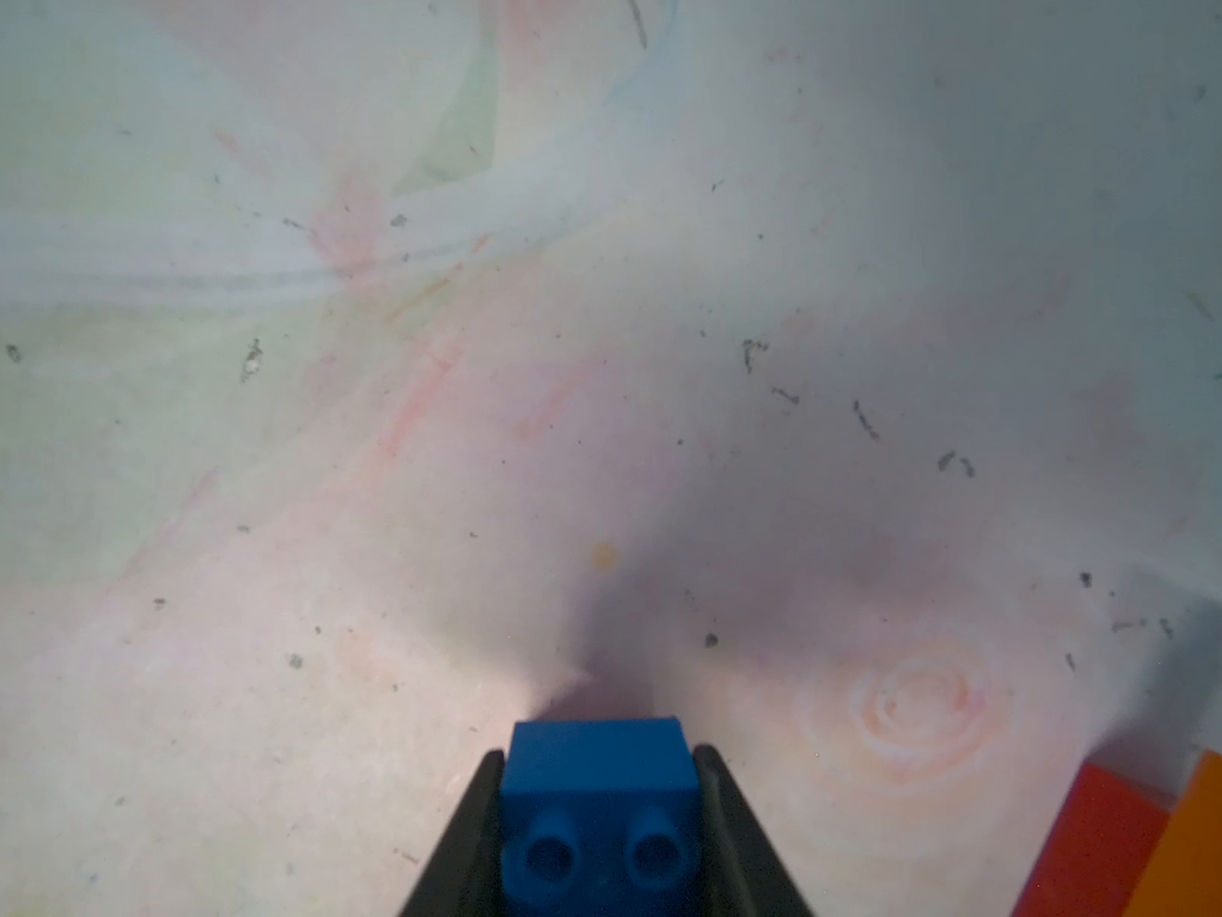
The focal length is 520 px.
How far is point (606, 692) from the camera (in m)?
0.122
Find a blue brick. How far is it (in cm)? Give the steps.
Location: (597, 794)
Edges: (500, 817), (699, 817)
Apparent span = 699 - 500 = 199 px
Real span ≈ 3.0 cm
Distance = focal length * real span / apparent span = 520 * 3.0 / 199 = 7.8 cm
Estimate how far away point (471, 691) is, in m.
0.120
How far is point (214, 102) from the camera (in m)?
0.105
